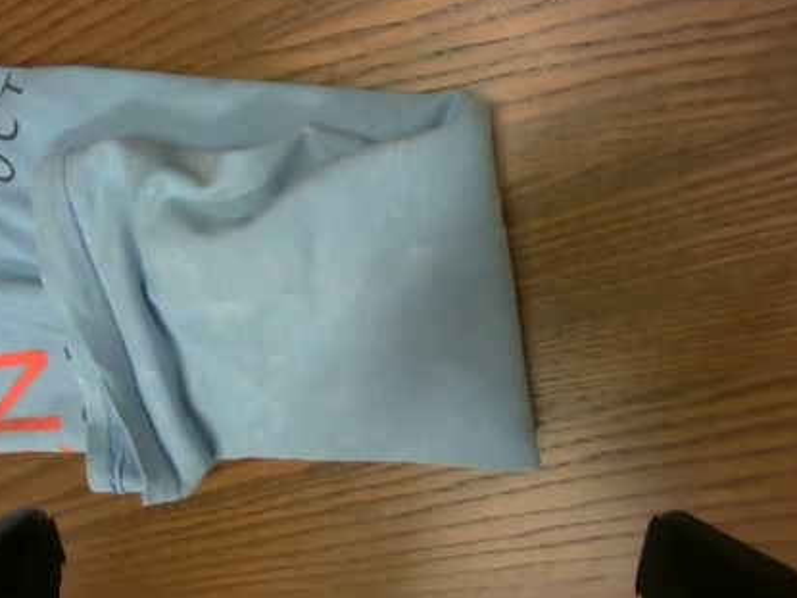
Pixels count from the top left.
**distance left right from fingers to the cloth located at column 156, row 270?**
Maybe 77 mm left.

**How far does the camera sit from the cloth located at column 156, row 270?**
It's about 244 mm away.

